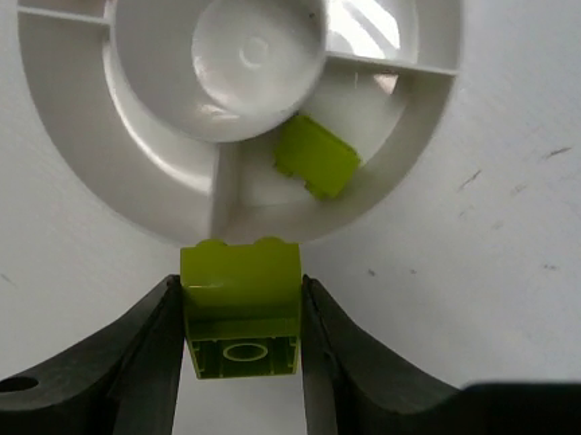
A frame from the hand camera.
The camera is separated from the yellow-green lego @ <316, 157> by 214 mm.
The camera is separated from the round white divided bowl @ <39, 62> by 183 mm.
The camera is separated from the central cup @ <227, 35> by 236 mm.
The camera is separated from the spot at <63, 22> by 191 mm.
The camera is separated from the spot at <365, 187> by 207 mm.
The camera is separated from the spot at <66, 373> by 78 mm.
In this image, the depth of the spot at <492, 325> is roughly 291 mm.
The spot at <499, 223> lies at a distance from the yellow-green lego @ <316, 157> of about 119 mm.
